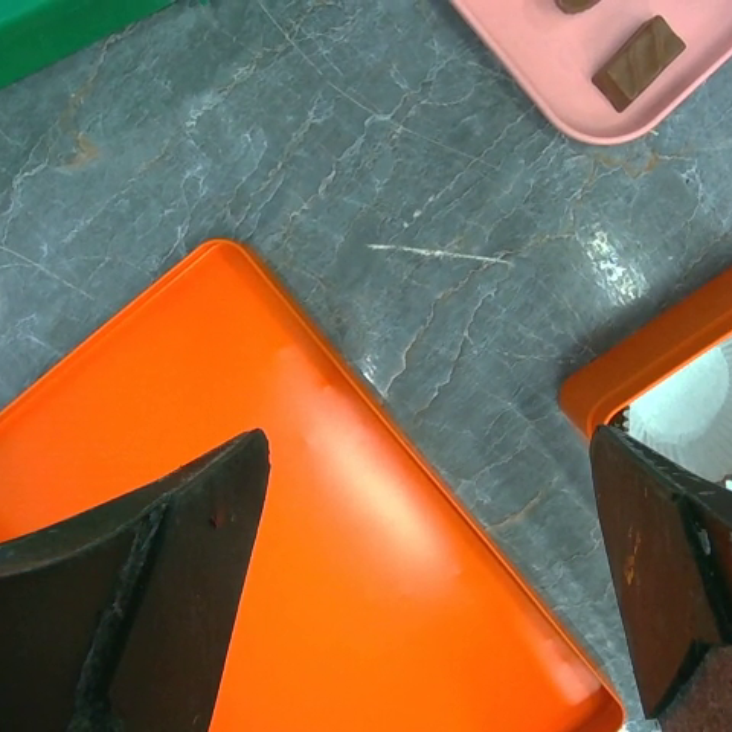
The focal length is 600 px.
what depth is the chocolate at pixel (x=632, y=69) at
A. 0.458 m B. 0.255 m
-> B
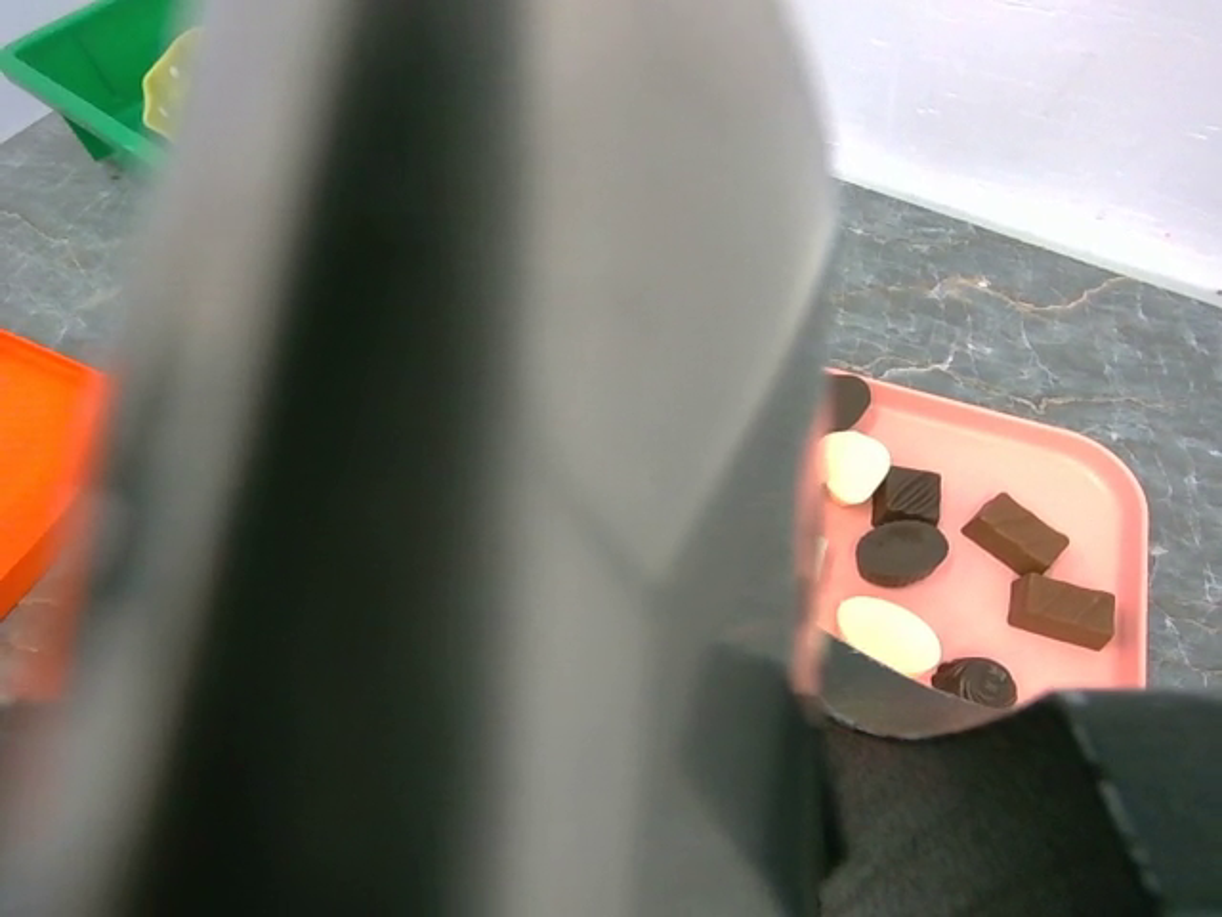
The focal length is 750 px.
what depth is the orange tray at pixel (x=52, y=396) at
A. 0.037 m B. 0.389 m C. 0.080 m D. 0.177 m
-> B
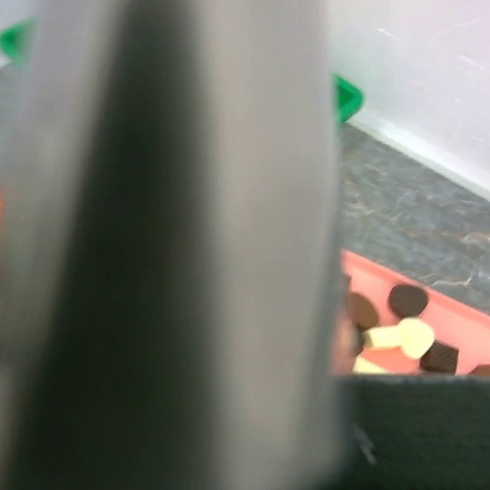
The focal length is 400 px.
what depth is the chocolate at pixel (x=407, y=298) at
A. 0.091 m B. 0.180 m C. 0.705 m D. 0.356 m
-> D
